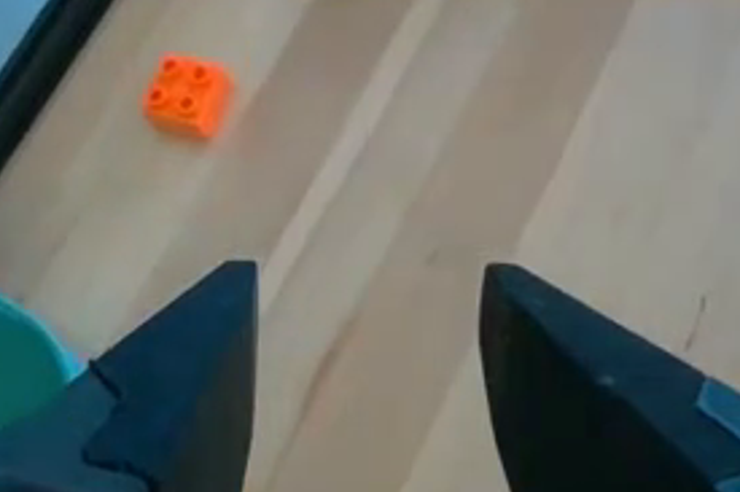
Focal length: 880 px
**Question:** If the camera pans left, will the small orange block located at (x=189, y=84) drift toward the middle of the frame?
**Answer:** Yes.

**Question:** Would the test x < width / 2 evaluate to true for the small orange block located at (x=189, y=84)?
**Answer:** Yes.

